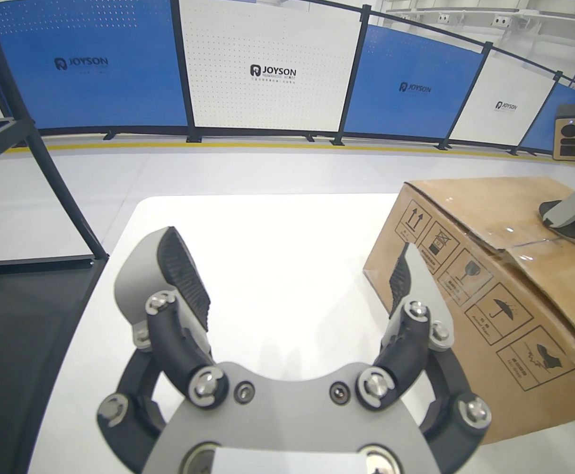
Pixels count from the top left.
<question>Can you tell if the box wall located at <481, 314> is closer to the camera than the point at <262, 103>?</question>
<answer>Yes</answer>
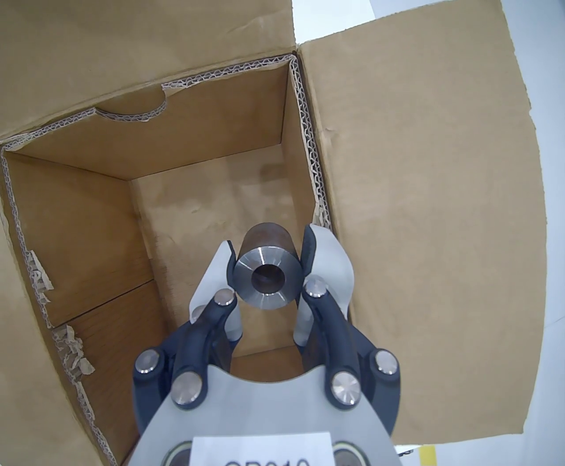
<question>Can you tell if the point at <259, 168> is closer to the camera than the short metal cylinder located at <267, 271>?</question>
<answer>No</answer>
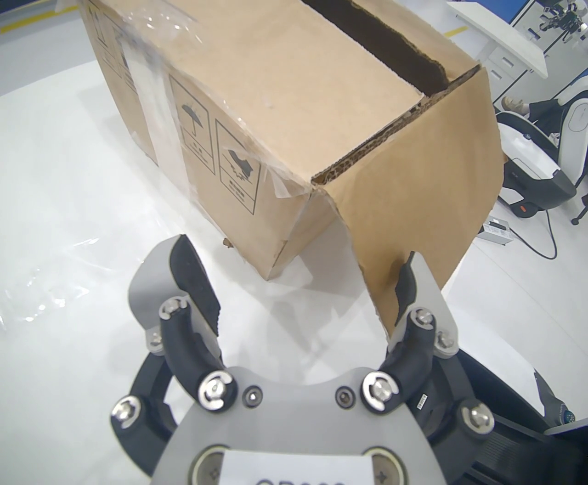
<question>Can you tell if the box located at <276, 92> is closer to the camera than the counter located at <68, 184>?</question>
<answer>Yes</answer>
